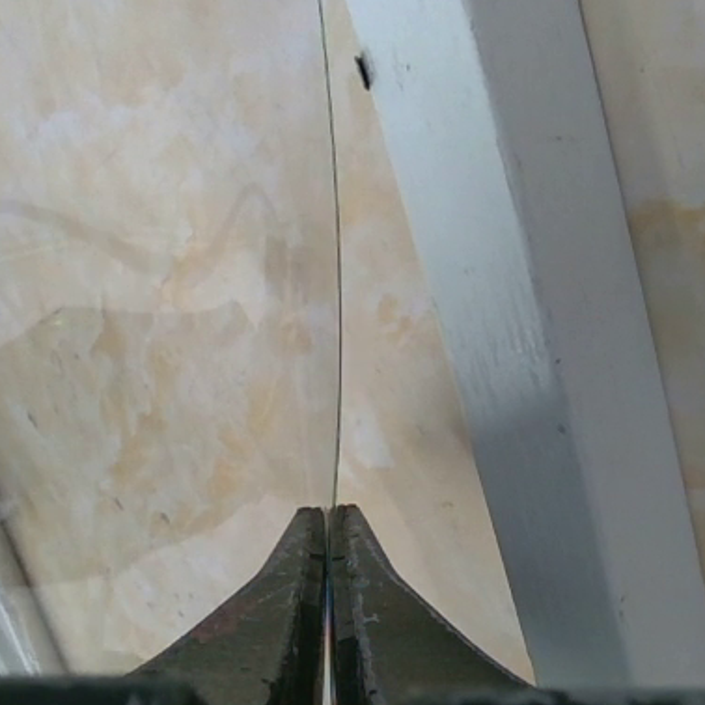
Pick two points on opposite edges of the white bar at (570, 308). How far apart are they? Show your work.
Physical size ≈ 3.0 cm
Opposite edges: (446, 343), (640, 289)
Apparent size = √((640 − 446)² + (343 − 289)²) = 201 px
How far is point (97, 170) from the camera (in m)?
0.207
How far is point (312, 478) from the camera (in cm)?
19.2
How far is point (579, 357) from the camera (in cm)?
11.5
